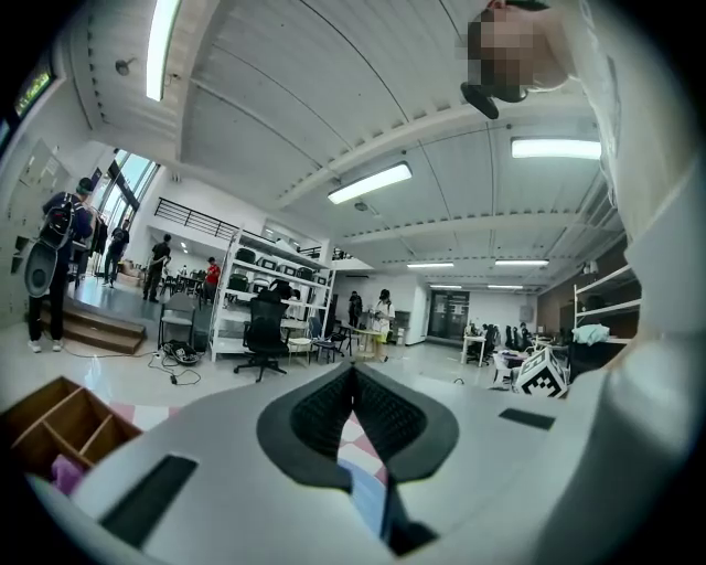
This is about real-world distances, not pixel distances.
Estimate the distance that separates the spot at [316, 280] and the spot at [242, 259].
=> 146 centimeters.
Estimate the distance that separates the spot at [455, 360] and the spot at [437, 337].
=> 216 centimeters.
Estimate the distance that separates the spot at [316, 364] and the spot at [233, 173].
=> 359 centimeters.
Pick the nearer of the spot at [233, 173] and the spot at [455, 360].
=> The spot at [233, 173].
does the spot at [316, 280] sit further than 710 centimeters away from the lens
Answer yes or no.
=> No.
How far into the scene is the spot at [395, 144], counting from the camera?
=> 136 centimeters.
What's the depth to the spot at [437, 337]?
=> 618 centimeters.
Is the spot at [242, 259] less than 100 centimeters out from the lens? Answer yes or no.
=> No.
